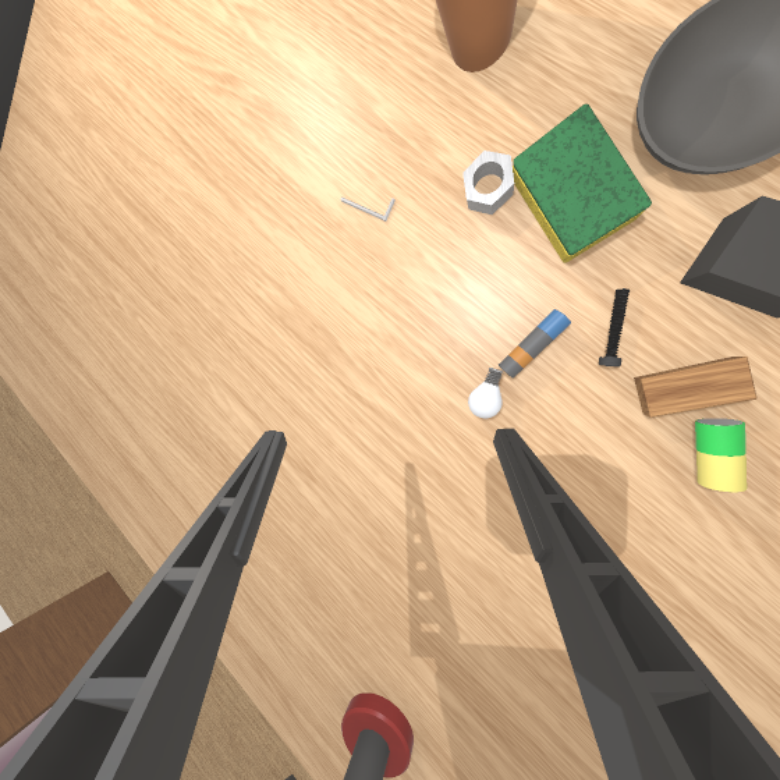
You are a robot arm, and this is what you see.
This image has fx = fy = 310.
The lateral move that lines the hand up with the battery seen at (535,343) is 0.125 m to the right.
The lateral correction needed for the bolt is to the right.
